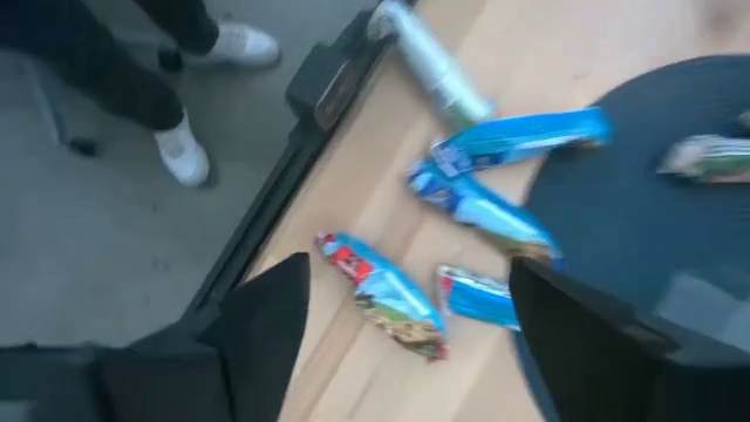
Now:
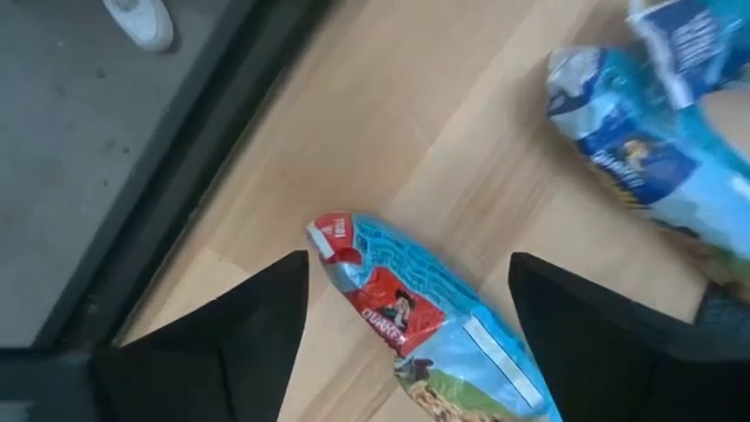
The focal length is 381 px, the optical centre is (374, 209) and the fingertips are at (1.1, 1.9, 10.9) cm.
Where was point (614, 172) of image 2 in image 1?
[436, 203]
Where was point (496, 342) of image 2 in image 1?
[402, 286]
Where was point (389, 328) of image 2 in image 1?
[352, 272]
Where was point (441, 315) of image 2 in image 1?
[374, 268]
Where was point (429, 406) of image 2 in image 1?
[375, 319]
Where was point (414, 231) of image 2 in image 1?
[365, 239]
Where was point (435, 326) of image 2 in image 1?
[372, 272]
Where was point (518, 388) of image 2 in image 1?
[414, 307]
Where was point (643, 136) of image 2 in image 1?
[443, 187]
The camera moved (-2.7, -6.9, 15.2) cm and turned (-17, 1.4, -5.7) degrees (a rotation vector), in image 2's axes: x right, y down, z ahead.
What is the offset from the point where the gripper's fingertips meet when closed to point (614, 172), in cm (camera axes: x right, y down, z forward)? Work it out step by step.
Same point in image 1: (436, 203)
Lens distortion: small
Corrected for the turn = (436, 203) rotated by (17, -1.4, 5.7) degrees = (435, 93)
Parallax in x = 435 − 614 = -179 px
Pixels from centre = 435 − 374 = 61 px
Depth = (focal length × move right − pixels from centre × move ahead) ÷ parallax = (381 × (-2.7) − 61 × 15.2) ÷ (-179) = (-1028.7 − 927.2) ÷ (-179) = -1955.9 ÷ (-179) = 10.9 cm
Right of the camera = (x − centre x) × depth ÷ focal length = (614 − 374) × 10.9 ÷ 381 = 6.9 cm
Down from the camera = (y − centre y) × depth ÷ focal length = (172 − 209) × 10.9 ÷ 381 = -1.1 cm
From the fingertips = (right, down, depth) − fingertips = (6.9, -1.1, 10.9) − (1.1, 1.9, 10.9) = (5.8, -3.0, 0.0) cm
Would the fingertips close on that exact spot? no
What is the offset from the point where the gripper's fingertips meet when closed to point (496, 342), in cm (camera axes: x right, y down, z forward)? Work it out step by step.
Same point in image 1: (402, 286)
Lens distortion: small
Corrected for the turn = (402, 286) rotated by (17, -1.4, 5.7) degrees = (390, 174)
Parallax in y = 174 − 342 = -168 px
Pixels from centre = 174 − 209 = -35 px
Depth = (focal length × move down − pixels from centre × move ahead) ÷ parallax = (381 × (-6.9) − (-35) × 15.2) ÷ (-168) = (-2628.9 − (-532)) ÷ (-168) = -2096.9 ÷ (-168) = 12.5 cm
Right of the camera = (x − centre x) × depth ÷ focal length = (496 − 374) × 12.5 ÷ 381 = 4.0 cm
Down from the camera = (y − centre y) × depth ÷ focal length = (342 − 209) × 12.5 ÷ 381 = 4.4 cm
From the fingertips = (right, down, depth) − fingertips = (4.0, 4.4, 12.5) − (1.1, 1.9, 10.9) = (2.9, 2.5, 1.6) cm
Would the fingertips close on that exact spot? no
